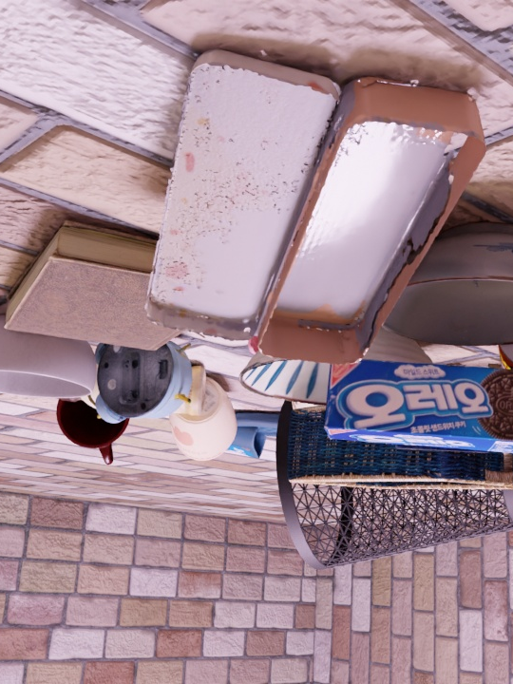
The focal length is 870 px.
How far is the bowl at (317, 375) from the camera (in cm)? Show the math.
Edge pixels: (245, 387), (424, 351)
True span: about 15.8 cm
Apparent span = sqrt((424 - 245)^2 + (387 - 351)^2) = 183 px
Depth = focal length * true span / apparent span = 870 * 15.8 / 183 = 75.1 cm
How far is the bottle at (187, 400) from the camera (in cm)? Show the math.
Edge pixels: (83, 402), (205, 367)
True span: about 14.4 cm
Apparent span = sqrt((205 - 83)^2 + (402 - 367)^2) = 127 px
Depth = focal length * true span / apparent span = 870 * 14.4 / 127 = 98.6 cm
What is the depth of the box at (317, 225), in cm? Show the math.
Edge pixels: (179, 120), (473, 176)
True span: about 16.8 cm
Apparent span = sqrt((473 - 179)^2 + (176 - 120)^2) = 299 px
Depth = focal length * true span / apparent span = 870 * 16.8 / 299 = 48.9 cm
